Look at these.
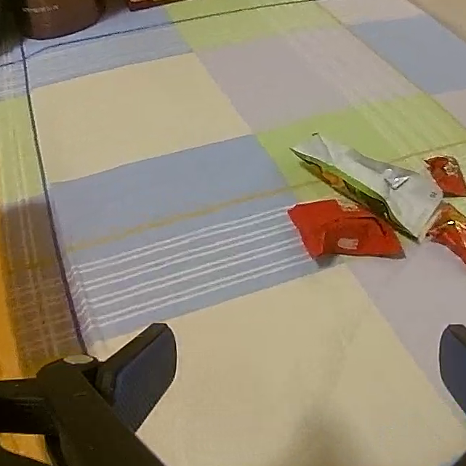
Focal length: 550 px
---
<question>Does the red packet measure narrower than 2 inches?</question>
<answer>yes</answer>
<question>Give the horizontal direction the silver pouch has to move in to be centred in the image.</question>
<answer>left</answer>
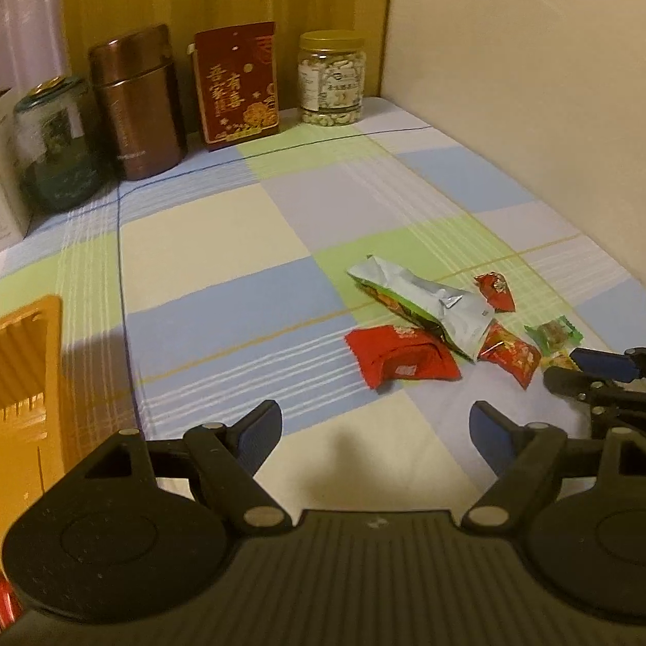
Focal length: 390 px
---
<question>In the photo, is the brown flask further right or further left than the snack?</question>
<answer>left</answer>
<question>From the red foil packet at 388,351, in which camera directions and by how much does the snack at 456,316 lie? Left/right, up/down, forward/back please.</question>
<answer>2.0 inches right, 0.8 inches up, 1.2 inches forward</answer>
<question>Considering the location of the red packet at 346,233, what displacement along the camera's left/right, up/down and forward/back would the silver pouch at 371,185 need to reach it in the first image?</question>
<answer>0.8 inches left, 1.2 inches down, 1.1 inches back</answer>
